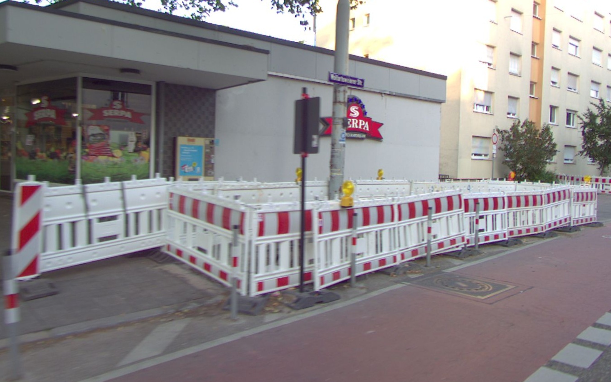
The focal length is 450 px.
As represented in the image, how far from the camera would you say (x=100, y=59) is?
7.40 metres

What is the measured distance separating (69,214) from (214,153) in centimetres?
519

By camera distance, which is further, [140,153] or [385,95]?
[385,95]

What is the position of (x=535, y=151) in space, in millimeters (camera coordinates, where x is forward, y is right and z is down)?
(28107, 13517, -2272)

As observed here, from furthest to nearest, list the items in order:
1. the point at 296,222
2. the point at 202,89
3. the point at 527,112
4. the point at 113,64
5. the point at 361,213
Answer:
the point at 527,112 > the point at 202,89 > the point at 113,64 > the point at 361,213 > the point at 296,222

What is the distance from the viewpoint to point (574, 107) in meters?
37.8

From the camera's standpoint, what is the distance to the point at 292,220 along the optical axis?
5331mm

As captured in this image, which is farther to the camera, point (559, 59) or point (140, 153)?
point (559, 59)

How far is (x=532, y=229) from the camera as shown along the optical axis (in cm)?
1096

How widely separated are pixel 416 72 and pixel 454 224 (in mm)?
7861

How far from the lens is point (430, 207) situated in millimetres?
7567

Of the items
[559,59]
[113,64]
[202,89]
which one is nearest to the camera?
[113,64]

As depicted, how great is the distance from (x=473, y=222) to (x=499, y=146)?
23.0 meters

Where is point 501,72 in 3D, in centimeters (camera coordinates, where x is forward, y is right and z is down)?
(2943, 1224, -720)

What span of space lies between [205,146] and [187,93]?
1193mm

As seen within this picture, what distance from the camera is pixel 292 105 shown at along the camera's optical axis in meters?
11.8

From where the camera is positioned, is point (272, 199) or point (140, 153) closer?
point (272, 199)

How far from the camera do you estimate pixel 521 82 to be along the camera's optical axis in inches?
1230

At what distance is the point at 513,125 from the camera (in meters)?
29.2

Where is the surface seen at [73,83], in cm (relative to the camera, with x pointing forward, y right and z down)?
(989, -538, -238)

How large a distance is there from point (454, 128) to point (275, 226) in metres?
24.1

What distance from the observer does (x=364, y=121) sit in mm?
13407

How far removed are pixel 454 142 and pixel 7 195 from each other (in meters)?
23.2
